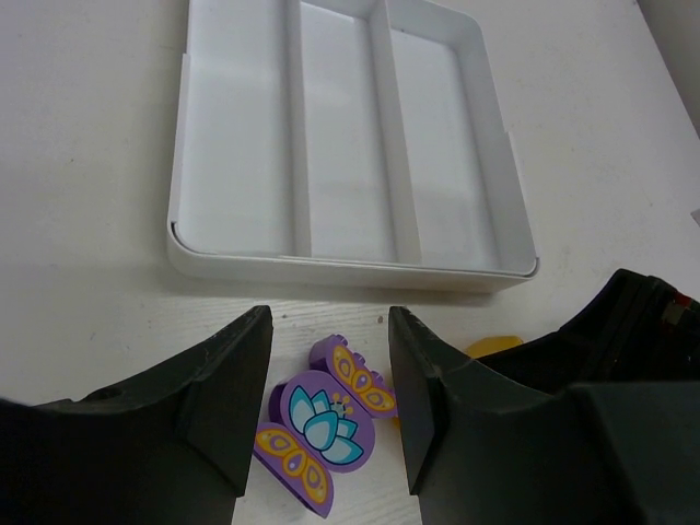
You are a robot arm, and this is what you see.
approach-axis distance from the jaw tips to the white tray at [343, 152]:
203 millimeters
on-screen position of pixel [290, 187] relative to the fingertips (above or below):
above
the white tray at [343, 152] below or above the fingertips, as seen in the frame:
above
